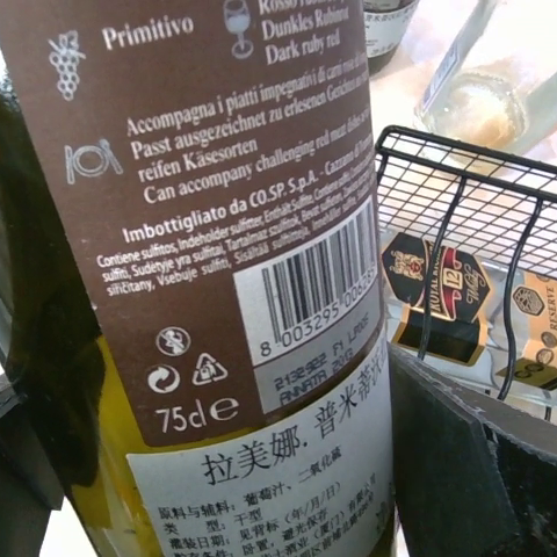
Suppose the arm on whichever side of the frame is closer handles the bottle located at column 134, row 142. Is that the left-side arm?
Answer:
yes
To move the bottle located at column 134, row 142 off the picture by the shortest route, should it be slid left or right?
Answer:
left
